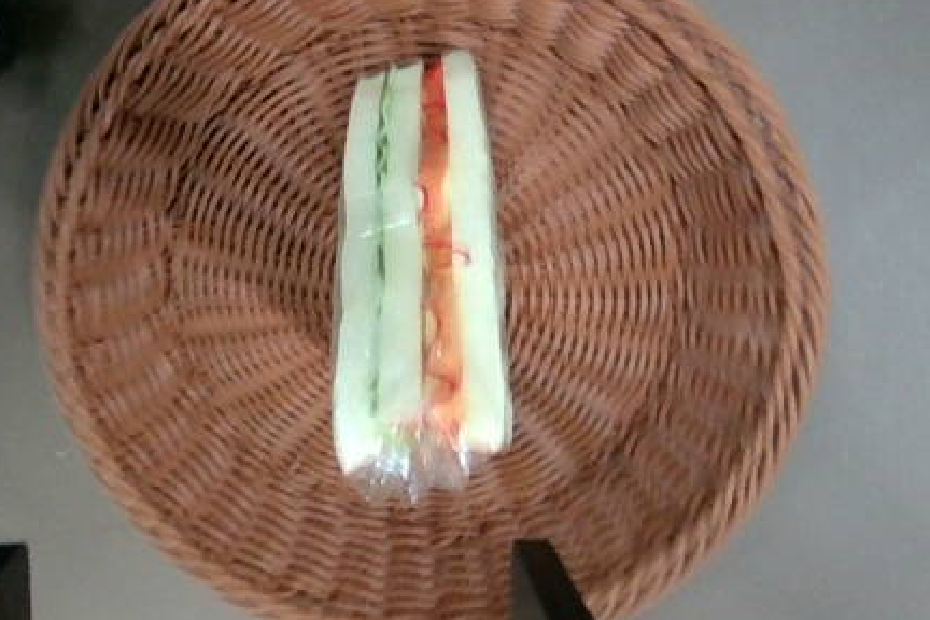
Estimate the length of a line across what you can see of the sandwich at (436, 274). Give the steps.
True span ~ 5.3 cm
Opposite edges: (337, 282), (500, 270)
Apparent span = sqrt((500 - 337)**2 + (282 - 270)**2) = 163 px
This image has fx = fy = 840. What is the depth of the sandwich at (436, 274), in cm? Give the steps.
Depth = focal length * true span / apparent span = 840 * 5.3 / 163 = 27.3 cm
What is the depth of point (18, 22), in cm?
34.6
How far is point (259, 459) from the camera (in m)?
0.348
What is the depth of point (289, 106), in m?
0.326
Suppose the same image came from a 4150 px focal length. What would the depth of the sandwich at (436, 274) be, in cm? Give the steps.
Depth = focal length * true span / apparent span = 4150 * 5.3 / 163 = 134.9 cm
